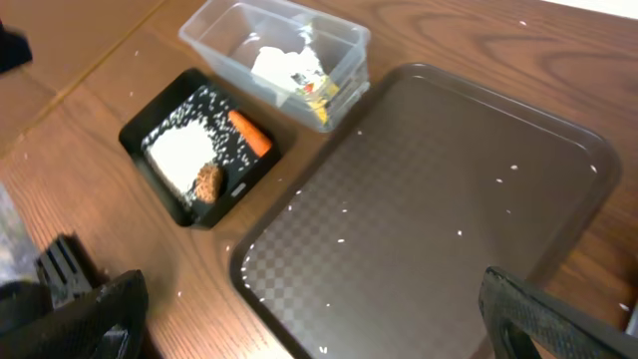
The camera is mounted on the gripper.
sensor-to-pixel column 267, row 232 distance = 438 mm.
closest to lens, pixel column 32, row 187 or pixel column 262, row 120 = Pixel column 262, row 120.
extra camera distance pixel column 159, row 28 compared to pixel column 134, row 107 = 103 mm.
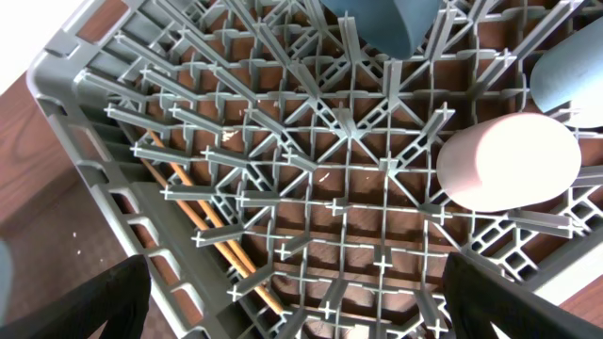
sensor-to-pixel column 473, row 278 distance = 75 mm.
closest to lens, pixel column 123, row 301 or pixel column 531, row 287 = Pixel column 123, row 301.
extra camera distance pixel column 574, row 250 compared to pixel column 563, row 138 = 67 mm.
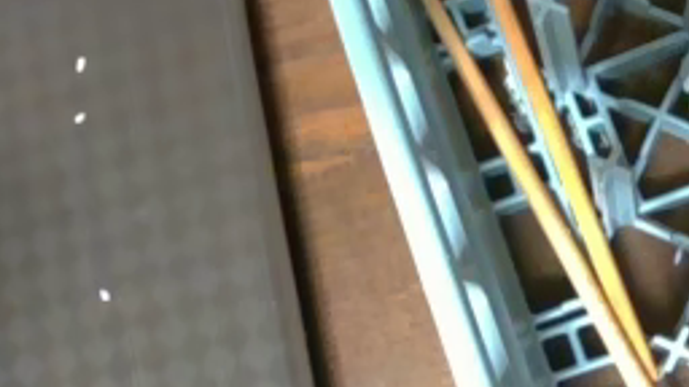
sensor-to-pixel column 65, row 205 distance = 402 mm.
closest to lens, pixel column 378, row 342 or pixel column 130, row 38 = Pixel column 378, row 342.
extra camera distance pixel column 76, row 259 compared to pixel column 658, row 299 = 87 mm.
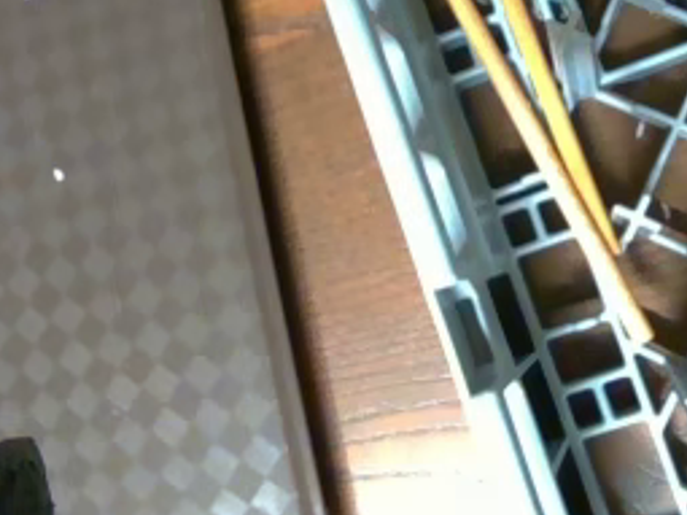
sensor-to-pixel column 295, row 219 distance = 351 mm.
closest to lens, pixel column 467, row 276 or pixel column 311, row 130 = Pixel column 467, row 276.
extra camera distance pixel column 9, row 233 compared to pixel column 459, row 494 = 55 mm.
